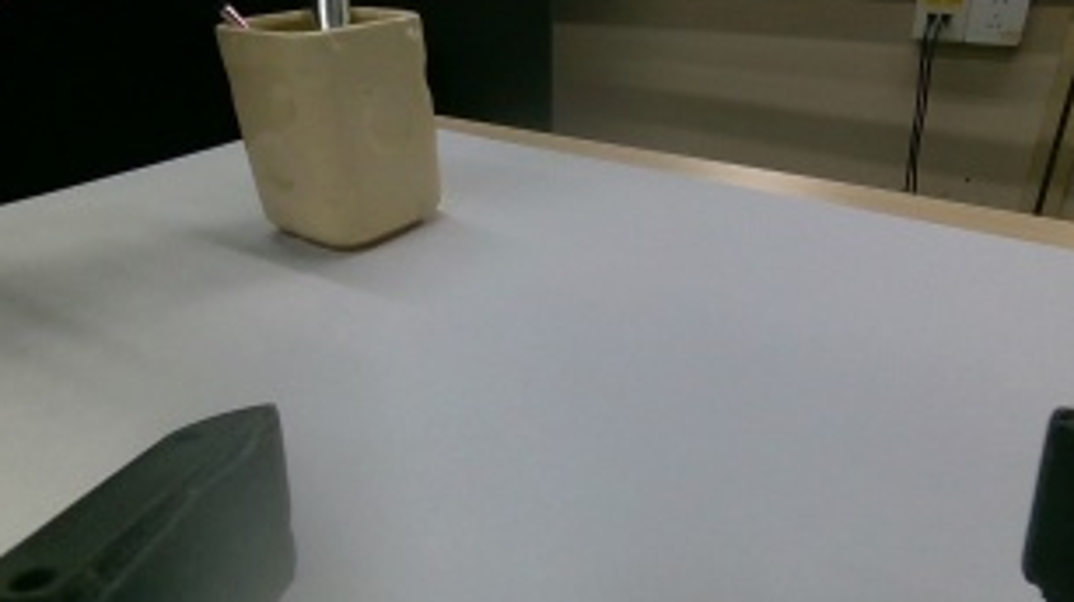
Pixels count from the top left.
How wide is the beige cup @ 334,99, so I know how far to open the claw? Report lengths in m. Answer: 0.094
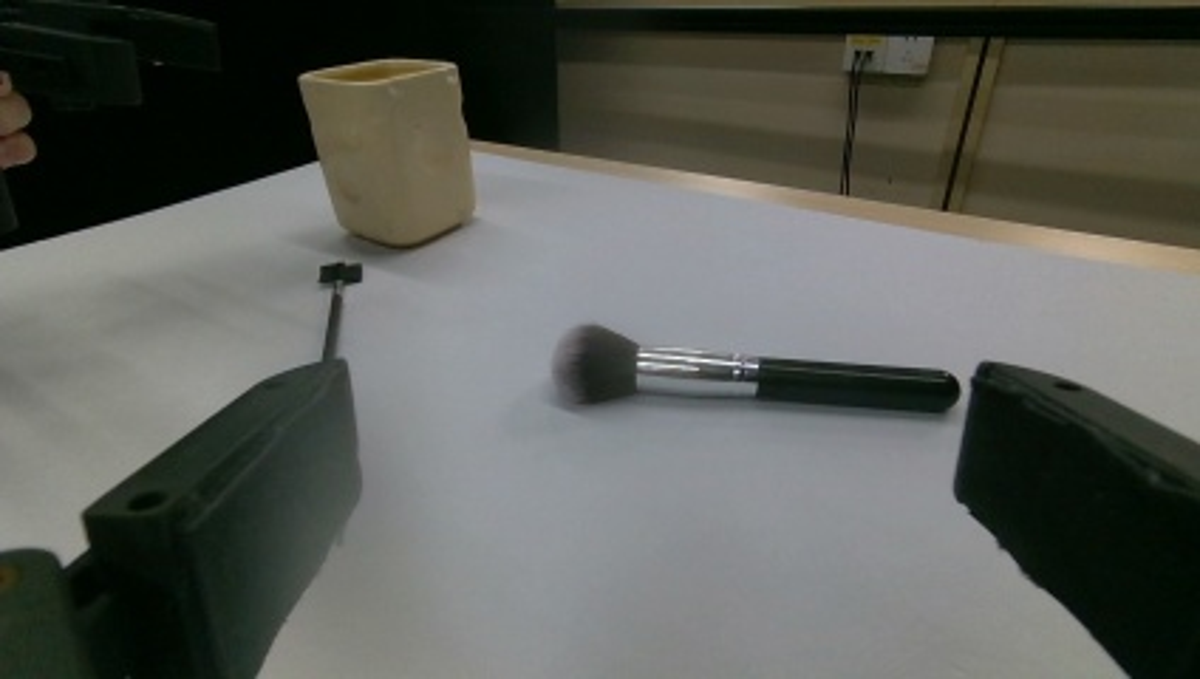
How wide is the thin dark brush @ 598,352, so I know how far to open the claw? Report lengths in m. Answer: 0.033
